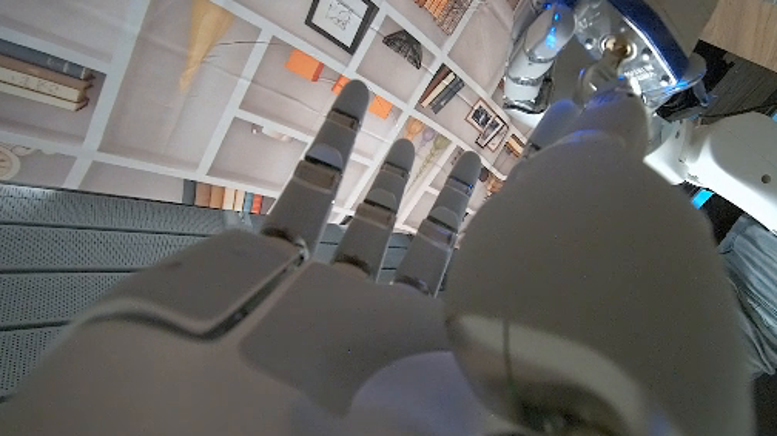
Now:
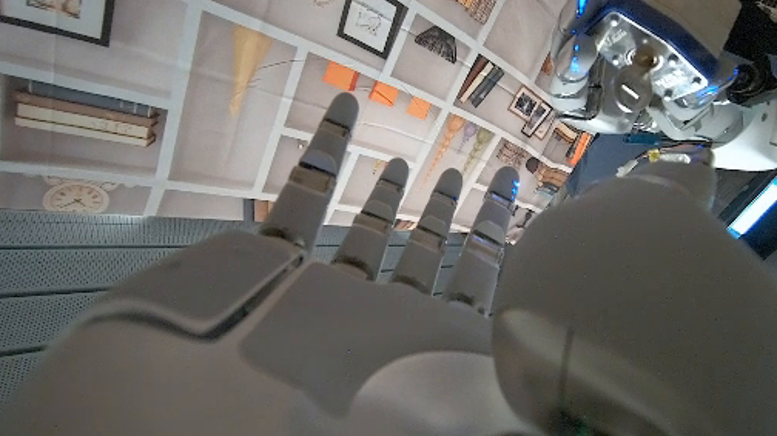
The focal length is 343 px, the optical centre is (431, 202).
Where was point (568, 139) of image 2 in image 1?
[516, 153]
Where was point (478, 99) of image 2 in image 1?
[438, 106]
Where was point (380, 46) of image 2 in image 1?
[347, 41]
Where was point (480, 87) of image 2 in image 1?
[441, 94]
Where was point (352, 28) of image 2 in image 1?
[321, 19]
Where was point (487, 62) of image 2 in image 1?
[450, 72]
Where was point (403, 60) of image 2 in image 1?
[369, 58]
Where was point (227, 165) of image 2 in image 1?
[170, 142]
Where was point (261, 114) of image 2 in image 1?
[214, 93]
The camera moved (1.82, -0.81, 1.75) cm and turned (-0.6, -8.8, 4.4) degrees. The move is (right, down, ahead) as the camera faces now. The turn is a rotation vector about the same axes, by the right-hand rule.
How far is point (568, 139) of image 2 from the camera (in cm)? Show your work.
Same point in image 1: (516, 153)
Lens distortion: small
Corrected for the turn = (516, 153) rotated by (0.6, 8.8, -4.4) degrees = (570, 138)
Shift in x = 570 - 568 = 2 px, too small to triangulate
Estimated depth: about 112.2 cm
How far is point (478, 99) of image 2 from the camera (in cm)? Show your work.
Same point in image 1: (438, 106)
Lens distortion: small
Corrected for the turn = (438, 106) rotated by (0.6, 8.8, -4.4) degrees = (484, 98)
Shift in x = 484 - 478 = 6 px, too small to triangulate
Estimated depth: about 85.7 cm
